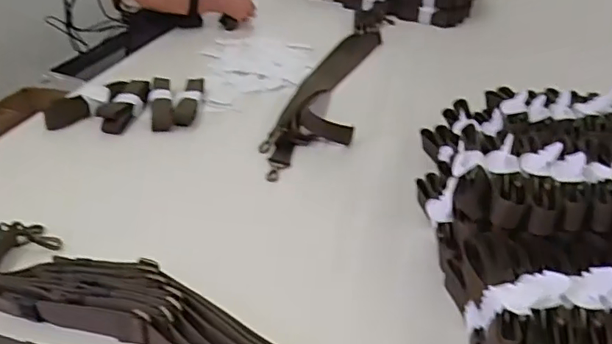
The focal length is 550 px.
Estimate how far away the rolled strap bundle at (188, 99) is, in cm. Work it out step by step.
Endpoints: (197, 78), (179, 126)
Actual size ≈ 10.4 cm
Apparent size = sqrt((197 - 179)^2 + (126 - 78)^2) = 51 px
Depth = focal length * actual size / apparent size = 550 * 10.4 / 51 = 112.2 cm
